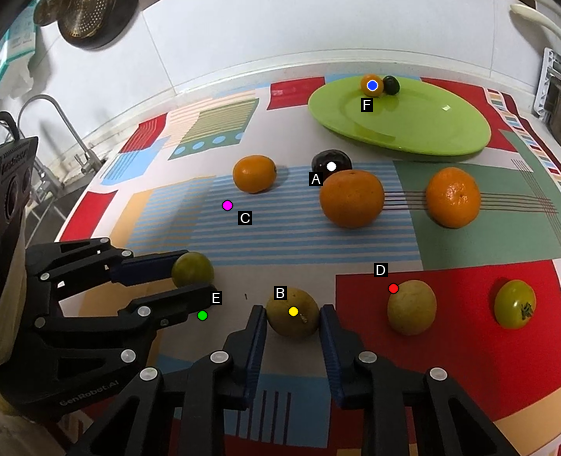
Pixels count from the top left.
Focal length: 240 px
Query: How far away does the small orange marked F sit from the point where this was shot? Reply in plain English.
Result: Approximately 259 millimetres.
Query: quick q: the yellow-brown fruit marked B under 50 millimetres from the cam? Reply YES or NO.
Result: NO.
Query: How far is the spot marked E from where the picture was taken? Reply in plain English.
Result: 141 millimetres, roughly.
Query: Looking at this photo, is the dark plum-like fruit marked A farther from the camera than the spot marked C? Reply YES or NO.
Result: NO.
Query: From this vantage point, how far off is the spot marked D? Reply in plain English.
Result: Roughly 124 millimetres from the viewpoint.
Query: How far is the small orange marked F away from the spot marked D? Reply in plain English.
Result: It comes to 267 millimetres.
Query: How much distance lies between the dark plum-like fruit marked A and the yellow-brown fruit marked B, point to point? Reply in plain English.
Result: About 110 millimetres apart.
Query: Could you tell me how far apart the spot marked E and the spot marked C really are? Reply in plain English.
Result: I get 95 millimetres.
